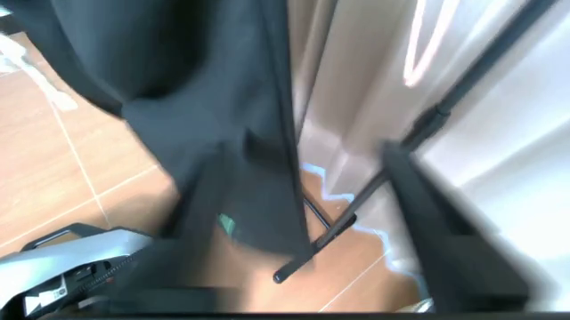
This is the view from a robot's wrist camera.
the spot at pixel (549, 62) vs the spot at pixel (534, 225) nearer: spot at pixel (549, 62)
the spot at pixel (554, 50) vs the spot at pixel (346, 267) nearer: spot at pixel (554, 50)
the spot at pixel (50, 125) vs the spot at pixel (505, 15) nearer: spot at pixel (505, 15)
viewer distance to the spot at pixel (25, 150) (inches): 45.7
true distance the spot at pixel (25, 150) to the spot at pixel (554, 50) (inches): 64.6
